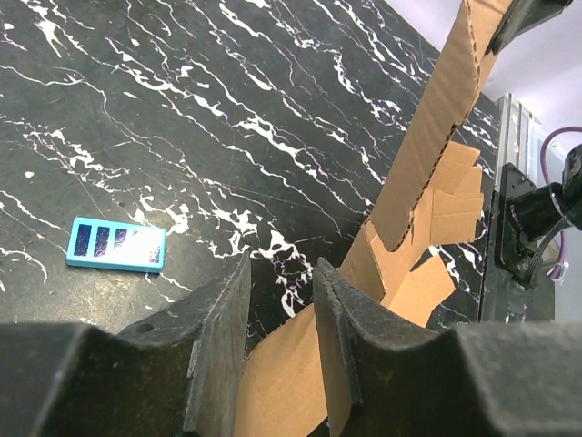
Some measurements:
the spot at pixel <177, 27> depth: 34.5 cm.
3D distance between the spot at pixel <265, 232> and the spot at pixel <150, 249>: 9.8 cm.
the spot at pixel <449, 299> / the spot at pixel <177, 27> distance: 39.4 cm.
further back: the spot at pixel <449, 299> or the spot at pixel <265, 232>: The spot at pixel <449, 299>.
